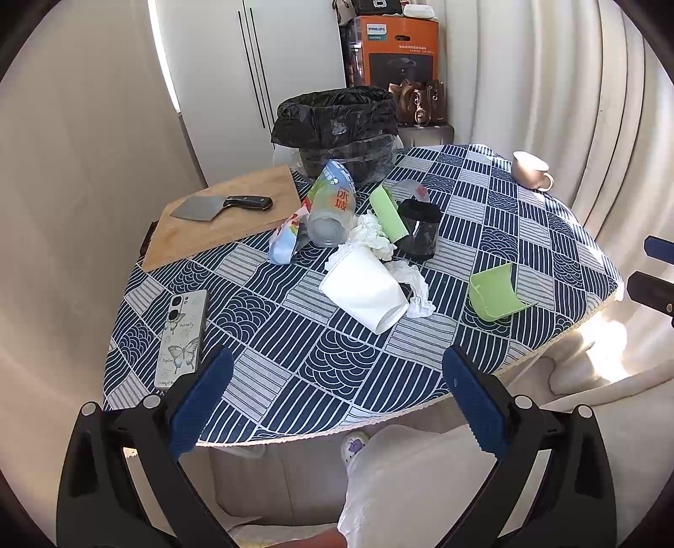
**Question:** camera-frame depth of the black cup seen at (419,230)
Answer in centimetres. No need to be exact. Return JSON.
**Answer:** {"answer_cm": 33}

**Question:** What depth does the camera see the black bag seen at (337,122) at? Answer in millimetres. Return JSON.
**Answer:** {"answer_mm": 386}

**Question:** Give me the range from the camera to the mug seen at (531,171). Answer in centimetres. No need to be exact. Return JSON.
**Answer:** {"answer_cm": 44}

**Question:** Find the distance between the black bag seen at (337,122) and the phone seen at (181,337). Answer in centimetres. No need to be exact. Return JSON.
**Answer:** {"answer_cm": 42}

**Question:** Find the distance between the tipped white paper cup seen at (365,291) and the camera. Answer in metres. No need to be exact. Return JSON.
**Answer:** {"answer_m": 0.29}

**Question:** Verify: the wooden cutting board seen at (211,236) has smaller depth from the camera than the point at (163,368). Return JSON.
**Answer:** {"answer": false}

